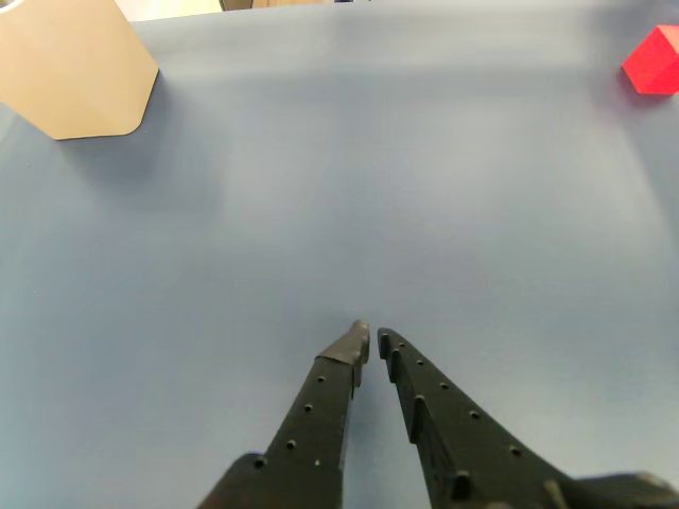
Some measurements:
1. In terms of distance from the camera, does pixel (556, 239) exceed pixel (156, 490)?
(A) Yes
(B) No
A
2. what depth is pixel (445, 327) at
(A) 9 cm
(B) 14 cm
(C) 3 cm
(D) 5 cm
B
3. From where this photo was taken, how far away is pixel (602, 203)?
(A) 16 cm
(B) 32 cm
A
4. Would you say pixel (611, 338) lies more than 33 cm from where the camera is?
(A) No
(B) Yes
A
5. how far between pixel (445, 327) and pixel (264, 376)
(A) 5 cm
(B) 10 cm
B
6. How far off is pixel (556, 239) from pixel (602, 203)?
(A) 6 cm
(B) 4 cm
B
